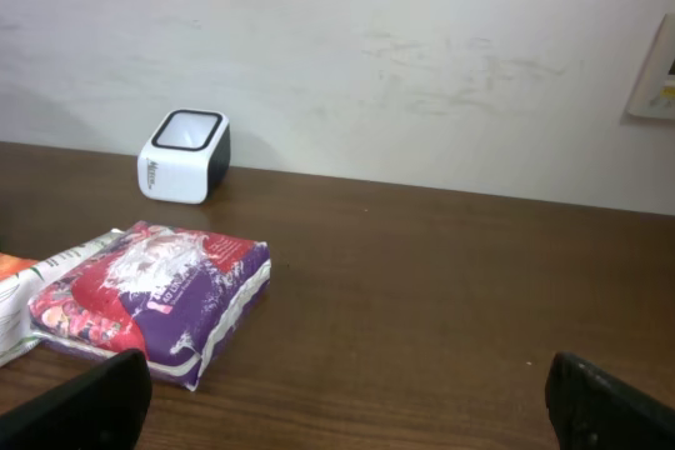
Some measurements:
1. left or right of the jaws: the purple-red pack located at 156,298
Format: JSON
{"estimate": "left"}
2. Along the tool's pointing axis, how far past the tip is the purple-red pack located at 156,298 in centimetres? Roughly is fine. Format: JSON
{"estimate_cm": 15}
